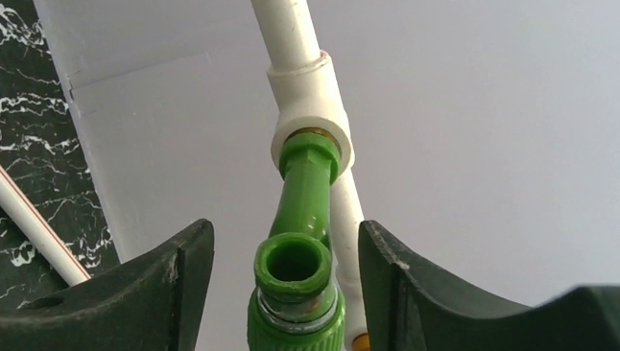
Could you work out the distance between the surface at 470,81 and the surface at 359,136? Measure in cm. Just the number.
18.7
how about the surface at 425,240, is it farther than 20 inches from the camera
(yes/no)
Yes
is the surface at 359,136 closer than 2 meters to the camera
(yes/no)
Yes
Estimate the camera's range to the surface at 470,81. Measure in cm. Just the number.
63.4
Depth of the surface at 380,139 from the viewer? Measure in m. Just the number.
0.649
